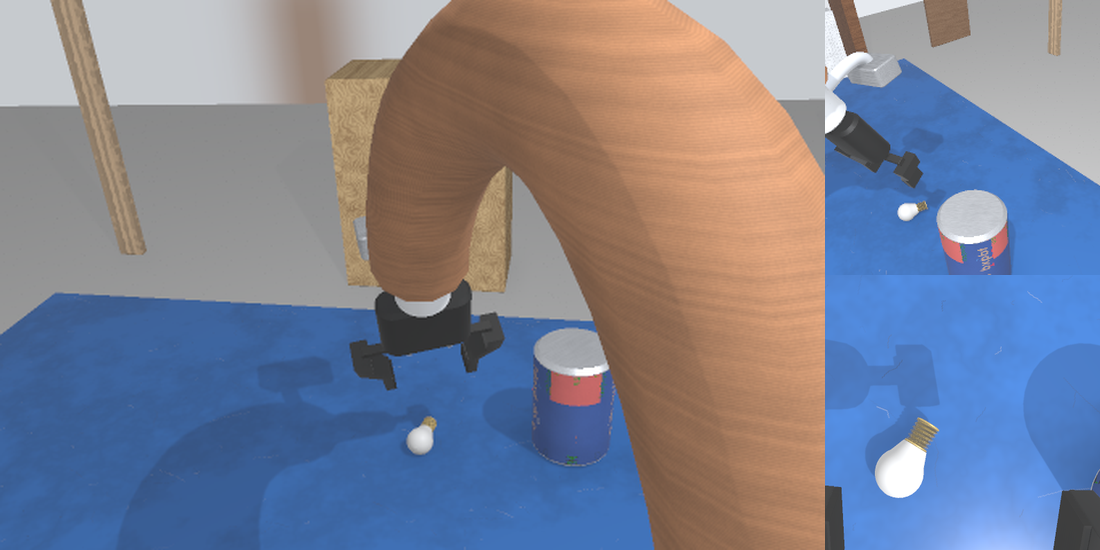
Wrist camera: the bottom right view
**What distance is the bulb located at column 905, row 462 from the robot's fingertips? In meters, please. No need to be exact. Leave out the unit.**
0.08

